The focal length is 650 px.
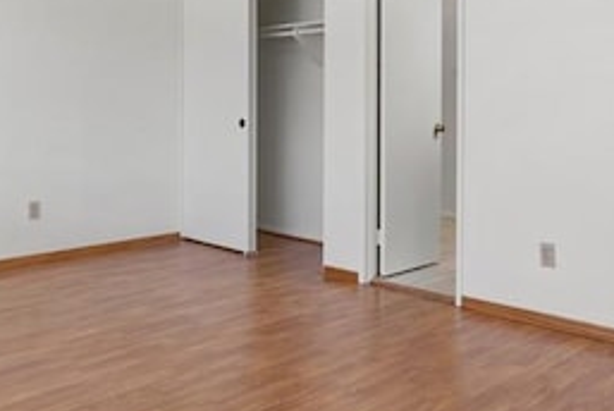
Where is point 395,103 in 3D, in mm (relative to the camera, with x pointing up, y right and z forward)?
(697, 576, 4314)

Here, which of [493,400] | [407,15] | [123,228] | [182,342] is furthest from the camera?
[123,228]

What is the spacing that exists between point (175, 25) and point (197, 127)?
0.93 meters

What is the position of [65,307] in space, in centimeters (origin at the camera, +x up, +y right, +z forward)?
(-55, -139, 381)

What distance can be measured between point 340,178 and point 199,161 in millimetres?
1561

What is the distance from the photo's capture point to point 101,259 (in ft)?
16.5

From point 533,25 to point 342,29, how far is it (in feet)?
4.29

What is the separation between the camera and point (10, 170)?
4.59 meters

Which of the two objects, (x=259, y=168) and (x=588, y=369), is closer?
(x=588, y=369)

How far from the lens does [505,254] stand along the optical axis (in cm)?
368

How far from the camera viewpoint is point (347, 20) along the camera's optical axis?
13.9 ft

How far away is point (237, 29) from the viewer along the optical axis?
5.05m

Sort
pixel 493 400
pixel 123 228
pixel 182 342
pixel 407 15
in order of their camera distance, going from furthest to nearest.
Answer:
pixel 123 228
pixel 407 15
pixel 182 342
pixel 493 400

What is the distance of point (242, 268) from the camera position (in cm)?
478

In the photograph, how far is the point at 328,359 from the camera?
308cm

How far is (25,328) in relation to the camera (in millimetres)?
3449

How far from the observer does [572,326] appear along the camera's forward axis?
3459 millimetres

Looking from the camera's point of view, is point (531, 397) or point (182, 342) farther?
point (182, 342)

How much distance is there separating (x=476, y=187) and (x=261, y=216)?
2910 mm

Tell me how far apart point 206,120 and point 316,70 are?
3.39ft

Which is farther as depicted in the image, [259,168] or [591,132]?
[259,168]

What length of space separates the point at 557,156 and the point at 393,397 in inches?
61.1

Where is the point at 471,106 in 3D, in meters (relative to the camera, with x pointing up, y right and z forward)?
(0.58, 0.92, 3.70)
